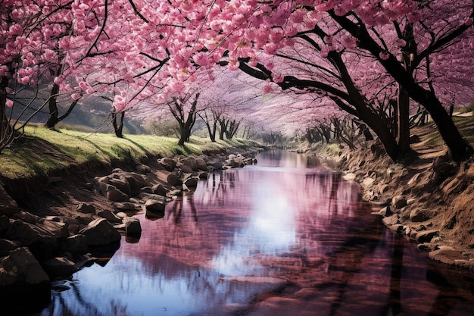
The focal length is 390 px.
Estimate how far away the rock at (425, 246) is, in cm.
767.6
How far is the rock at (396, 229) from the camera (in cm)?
909.8
